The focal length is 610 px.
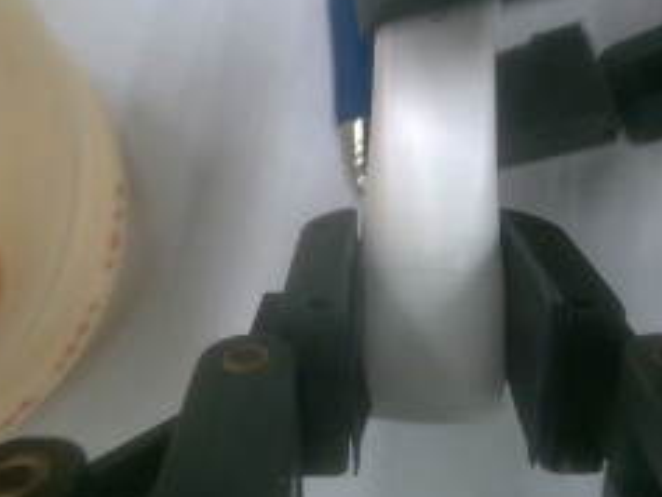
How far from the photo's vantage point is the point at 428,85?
8.3 cm

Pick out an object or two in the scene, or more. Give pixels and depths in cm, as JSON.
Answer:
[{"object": "white bar", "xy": [428, 224], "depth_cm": 8.1}]

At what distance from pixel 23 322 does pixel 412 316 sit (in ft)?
0.176

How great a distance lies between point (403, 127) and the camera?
83 mm

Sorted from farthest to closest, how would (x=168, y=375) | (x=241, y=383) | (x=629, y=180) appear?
(x=629, y=180), (x=168, y=375), (x=241, y=383)

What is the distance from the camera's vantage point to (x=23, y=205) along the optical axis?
3.18 inches

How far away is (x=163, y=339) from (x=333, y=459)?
72mm

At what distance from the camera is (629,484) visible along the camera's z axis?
6.5 centimetres

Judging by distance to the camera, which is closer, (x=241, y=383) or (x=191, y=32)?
(x=241, y=383)

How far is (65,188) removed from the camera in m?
0.090

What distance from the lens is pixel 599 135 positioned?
11.2 centimetres

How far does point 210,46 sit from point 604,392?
0.120 m

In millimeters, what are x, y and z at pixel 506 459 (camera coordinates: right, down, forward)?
(42, 50, 143)

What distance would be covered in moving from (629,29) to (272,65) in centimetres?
10.3

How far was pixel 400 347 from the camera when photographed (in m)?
0.084

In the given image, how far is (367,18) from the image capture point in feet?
0.254

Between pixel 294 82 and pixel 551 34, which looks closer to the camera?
pixel 551 34

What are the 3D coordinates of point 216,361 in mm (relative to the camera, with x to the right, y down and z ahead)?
(-12, 12, 68)
